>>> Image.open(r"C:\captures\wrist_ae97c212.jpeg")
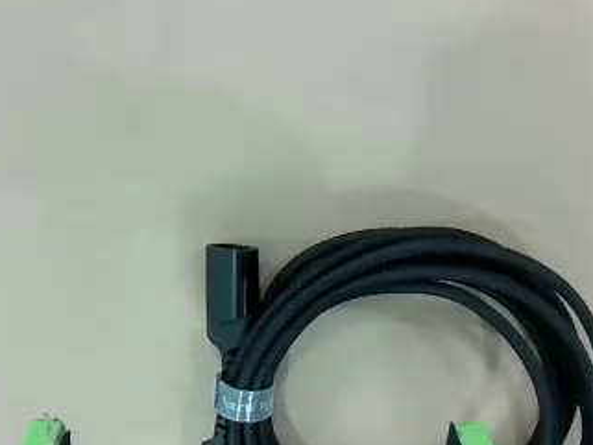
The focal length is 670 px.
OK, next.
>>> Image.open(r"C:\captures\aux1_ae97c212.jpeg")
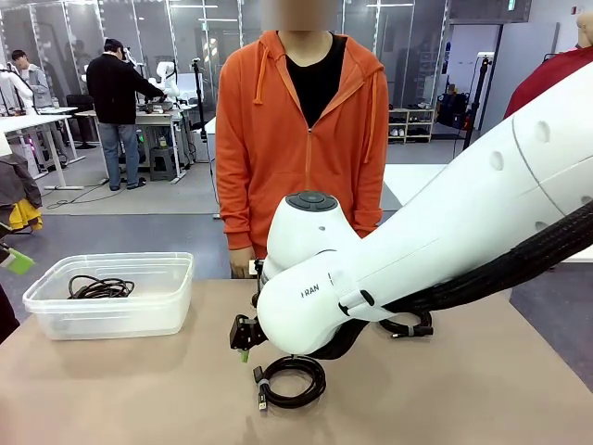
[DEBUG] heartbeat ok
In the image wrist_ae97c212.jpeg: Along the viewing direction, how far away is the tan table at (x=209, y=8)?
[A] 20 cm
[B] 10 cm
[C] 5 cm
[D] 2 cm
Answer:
A
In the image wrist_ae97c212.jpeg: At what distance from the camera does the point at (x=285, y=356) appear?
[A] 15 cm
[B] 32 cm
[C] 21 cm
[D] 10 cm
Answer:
C
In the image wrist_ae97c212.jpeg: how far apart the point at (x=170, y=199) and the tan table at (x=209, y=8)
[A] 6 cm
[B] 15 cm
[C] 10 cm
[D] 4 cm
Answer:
A
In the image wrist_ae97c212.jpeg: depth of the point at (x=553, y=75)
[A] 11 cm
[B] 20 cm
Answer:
B
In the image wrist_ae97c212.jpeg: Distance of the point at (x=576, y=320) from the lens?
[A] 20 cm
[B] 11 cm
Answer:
A
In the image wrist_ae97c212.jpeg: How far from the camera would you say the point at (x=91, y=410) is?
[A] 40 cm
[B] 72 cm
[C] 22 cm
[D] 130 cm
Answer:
C
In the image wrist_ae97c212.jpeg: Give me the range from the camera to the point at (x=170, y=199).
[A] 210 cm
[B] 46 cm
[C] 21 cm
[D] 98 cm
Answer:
C
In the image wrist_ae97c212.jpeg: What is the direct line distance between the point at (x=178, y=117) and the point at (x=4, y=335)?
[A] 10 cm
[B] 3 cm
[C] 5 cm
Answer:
A
